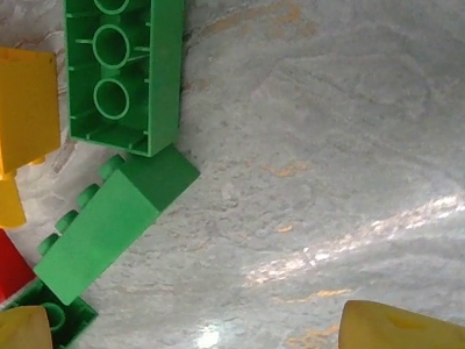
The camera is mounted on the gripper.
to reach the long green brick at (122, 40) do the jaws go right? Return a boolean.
false
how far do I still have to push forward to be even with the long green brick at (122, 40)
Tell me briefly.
3.0 in forward.
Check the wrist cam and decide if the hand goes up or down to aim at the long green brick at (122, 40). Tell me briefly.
Up, in the camera frame.
